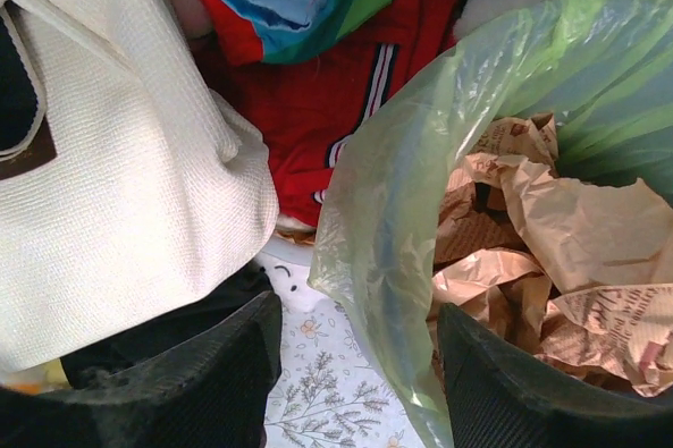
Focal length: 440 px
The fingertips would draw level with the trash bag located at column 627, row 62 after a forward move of 15.2cm.
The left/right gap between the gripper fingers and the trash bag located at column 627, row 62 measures 14.2cm to the right.
